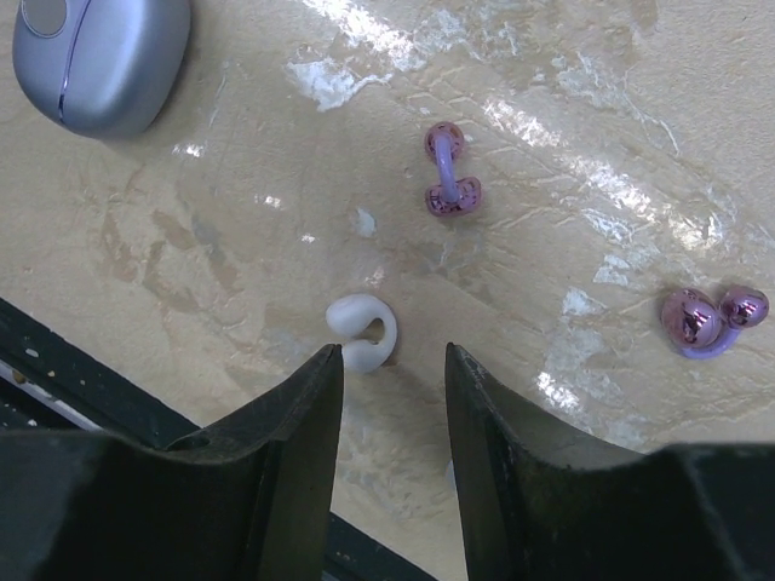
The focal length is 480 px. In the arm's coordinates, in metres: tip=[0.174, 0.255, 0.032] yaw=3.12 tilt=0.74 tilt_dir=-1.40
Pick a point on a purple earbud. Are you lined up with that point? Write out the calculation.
Purple earbud: at (455, 196)
Going straight down, the gripper lands at: (404, 337)
Offset right in the image ≈ 0.019 m
Offset up in the image ≈ 0.048 m
Image right, in the arm's axes = (cos(yaw), sin(yaw)) = (cos(3.12), sin(3.12)) = (-1.000, 0.022)
Image up, in the arm's axes = (-sin(yaw), cos(yaw)) = (-0.022, -1.000)
Move = offset right * image right + offset up * image up = 0.019 * (-1.000, 0.022) + 0.048 * (-0.022, -1.000) = (-0.020, -0.048) m
Goal = tip + move = (0.174, 0.255) + (-0.020, -0.048) = (0.154, 0.207) m
Distance to move = sqrt((-0.020)^2 + (-0.048)^2) = 0.052 m
Lined up (within 0.02 m)? 0.052 >= 0.02, so no
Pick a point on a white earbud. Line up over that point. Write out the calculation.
White earbud: at (351, 314)
Going straight down, the gripper lands at: (404, 337)
Offset right in the image ≈ -0.018 m
Offset up in the image ≈ 0.009 m
Image right, in the arm's axes = (cos(yaw), sin(yaw)) = (cos(3.12), sin(3.12)) = (-1.000, 0.022)
Image up, in the arm's axes = (-sin(yaw), cos(yaw)) = (-0.022, -1.000)
Move = offset right * image right + offset up * image up = -0.018 * (-1.000, 0.022) + 0.009 * (-0.022, -1.000) = (0.018, -0.009) m
Goal = tip + move = (0.174, 0.255) + (0.018, -0.009) = (0.192, 0.246) m
Distance to move = sqrt(0.018^2 + (-0.009)^2) = 0.02012 m
Already lined up (within 0.02 m)? 0.02012 >= 0.02, so no
